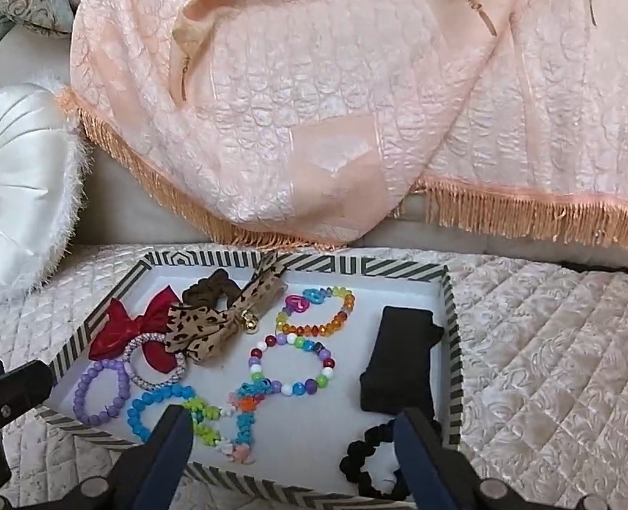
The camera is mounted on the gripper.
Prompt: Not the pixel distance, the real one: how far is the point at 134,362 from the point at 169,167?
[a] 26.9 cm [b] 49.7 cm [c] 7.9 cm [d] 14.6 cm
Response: [a] 26.9 cm

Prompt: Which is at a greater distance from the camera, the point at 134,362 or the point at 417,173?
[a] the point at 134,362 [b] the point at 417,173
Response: [b] the point at 417,173

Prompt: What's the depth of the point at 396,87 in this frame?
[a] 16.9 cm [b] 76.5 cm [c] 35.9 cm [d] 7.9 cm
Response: [c] 35.9 cm

